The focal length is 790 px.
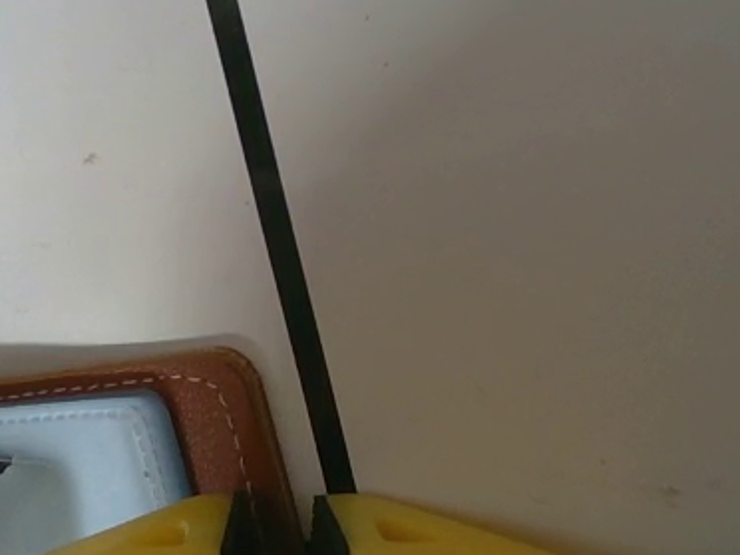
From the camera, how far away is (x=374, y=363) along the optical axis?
8.5cm

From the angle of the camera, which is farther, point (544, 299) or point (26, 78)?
point (26, 78)

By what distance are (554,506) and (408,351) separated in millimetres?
20

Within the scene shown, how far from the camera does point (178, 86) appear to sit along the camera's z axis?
0.086 m

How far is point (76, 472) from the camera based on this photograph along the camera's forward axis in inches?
3.93

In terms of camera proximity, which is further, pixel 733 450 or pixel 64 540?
pixel 64 540

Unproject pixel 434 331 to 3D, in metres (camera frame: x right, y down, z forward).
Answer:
(0.006, 0.005, 0.081)

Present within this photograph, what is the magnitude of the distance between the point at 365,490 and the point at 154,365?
0.030 meters

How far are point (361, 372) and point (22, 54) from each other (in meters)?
0.059

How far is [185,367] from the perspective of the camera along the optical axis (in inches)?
3.67

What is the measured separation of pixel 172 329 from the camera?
0.314 ft

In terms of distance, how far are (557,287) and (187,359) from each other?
0.044 meters

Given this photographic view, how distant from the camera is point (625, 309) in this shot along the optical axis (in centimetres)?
7.2

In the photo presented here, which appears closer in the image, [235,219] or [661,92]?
[661,92]

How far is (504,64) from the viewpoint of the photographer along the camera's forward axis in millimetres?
71

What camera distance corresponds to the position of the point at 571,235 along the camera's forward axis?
0.073 m

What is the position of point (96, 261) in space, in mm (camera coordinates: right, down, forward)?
(-35, -2, 99)

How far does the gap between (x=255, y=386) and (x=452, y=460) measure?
0.024 m

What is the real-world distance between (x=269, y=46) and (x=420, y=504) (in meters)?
0.051

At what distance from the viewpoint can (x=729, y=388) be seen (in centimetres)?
7.1

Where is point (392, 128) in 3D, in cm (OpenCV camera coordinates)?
(0.2, -1.5, 7.7)
